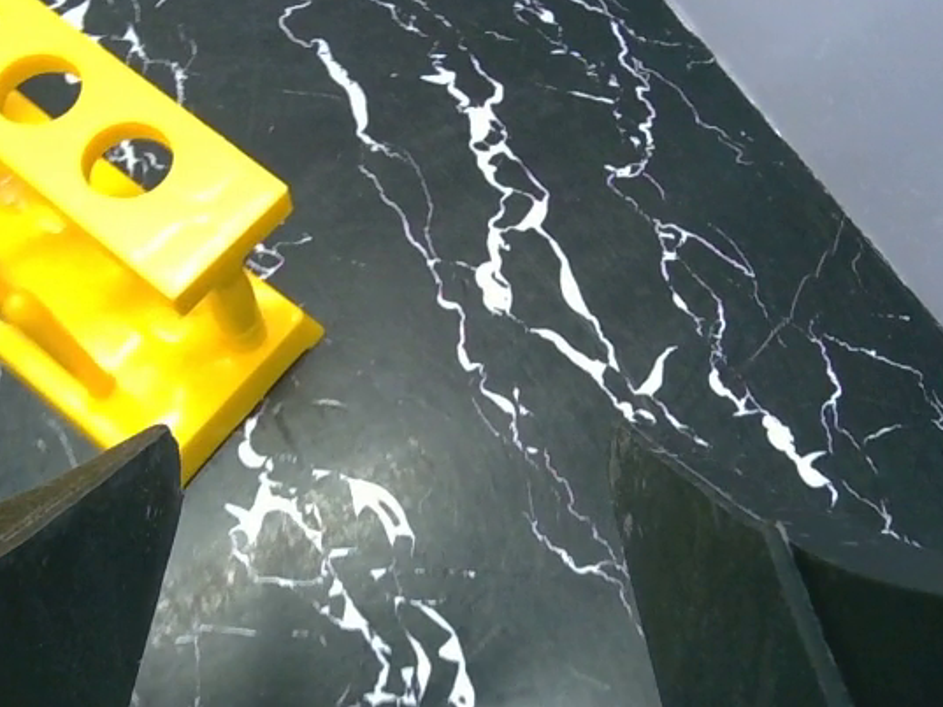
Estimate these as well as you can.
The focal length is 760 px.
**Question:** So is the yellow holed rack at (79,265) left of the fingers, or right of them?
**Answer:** Relative to the gripper, the yellow holed rack at (79,265) is on the left.

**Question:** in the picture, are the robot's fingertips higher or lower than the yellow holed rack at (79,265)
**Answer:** The robot's fingertips are lower in the picture.

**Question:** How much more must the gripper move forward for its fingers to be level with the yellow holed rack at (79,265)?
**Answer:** In the gripper's forward direction, the gap from the tips to the yellow holed rack at (79,265) measures 10.2 centimetres.

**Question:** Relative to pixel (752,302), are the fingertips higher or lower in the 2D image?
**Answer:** In the 2D image, the fingertips appear lower than pixel (752,302).

